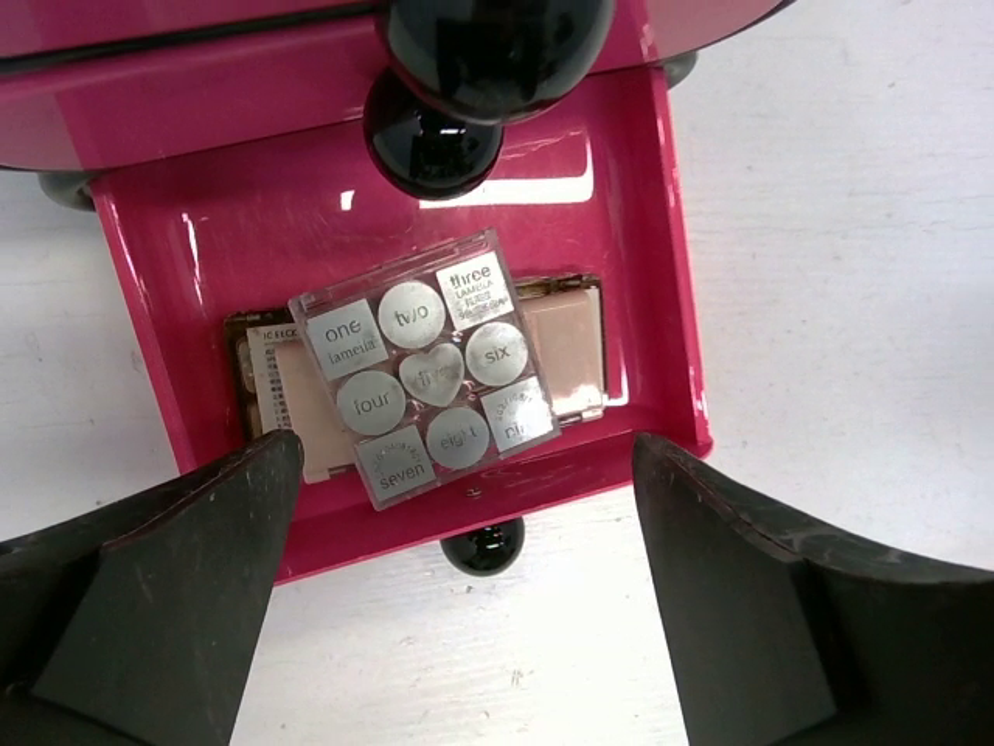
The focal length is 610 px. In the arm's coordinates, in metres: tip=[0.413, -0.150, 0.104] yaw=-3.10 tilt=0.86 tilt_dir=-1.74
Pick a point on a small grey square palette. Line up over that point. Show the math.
Small grey square palette: at (423, 370)
Spot straight below the gripper: (438, 427)
Offset right in the picture ≈ -0.004 m
Offset up in the picture ≈ 0.018 m
Picture right, in the arm's axes = (cos(yaw), sin(yaw)) = (cos(-3.10), sin(-3.10)) = (-0.999, -0.042)
Picture up, in the arm's axes = (-sin(yaw), cos(yaw)) = (0.042, -0.999)
Move = offset right · picture right + offset up · picture up = -0.004 · (-0.999, -0.042) + 0.018 · (0.042, -0.999) = (0.005, -0.018) m
Goal = tip + move = (0.413, -0.150) + (0.005, -0.018) = (0.418, -0.168) m
Distance to move = √(0.005² + (-0.018)²) = 0.019 m
Lined up before the move (within 0.02 m)? 0.019 < 0.02, so yes
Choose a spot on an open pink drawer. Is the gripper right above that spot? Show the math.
Open pink drawer: at (653, 264)
Spot straight below the gripper: (438, 427)
Offset right in the picture ≈ 0.079 m
Offset up in the picture ≈ 0.054 m
Picture right, in the arm's axes = (cos(yaw), sin(yaw)) = (cos(-3.10), sin(-3.10)) = (-0.999, -0.042)
Picture up, in the arm's axes = (-sin(yaw), cos(yaw)) = (0.042, -0.999)
Move = offset right · picture right + offset up · picture up = 0.079 · (-0.999, -0.042) + 0.054 · (0.042, -0.999) = (-0.077, -0.057) m
Goal = tip + move = (0.413, -0.150) + (-0.077, -0.057) = (0.336, -0.207) m
Distance to move = √((-0.077)² + (-0.057)²) = 0.096 m
Lined up (within 0.02 m)? 0.096 ≥ 0.02, so no
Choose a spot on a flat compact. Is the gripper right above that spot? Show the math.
Flat compact: at (267, 389)
Spot straight below the gripper: (438, 427)
Offset right in the picture ≈ -0.053 m
Offset up in the picture ≈ 0.012 m
Picture right, in the arm's axes = (cos(yaw), sin(yaw)) = (cos(-3.10), sin(-3.10)) = (-0.999, -0.042)
Picture up, in the arm's axes = (-sin(yaw), cos(yaw)) = (0.042, -0.999)
Move = offset right · picture right + offset up · picture up = -0.053 · (-0.999, -0.042) + 0.012 · (0.042, -0.999) = (0.053, -0.010) m
Goal = tip + move = (0.413, -0.150) + (0.053, -0.010) = (0.466, -0.160) m
Distance to move = √(0.053² + (-0.010)²) = 0.054 m
Lined up (within 0.02 m)? 0.054 ≥ 0.02, so no
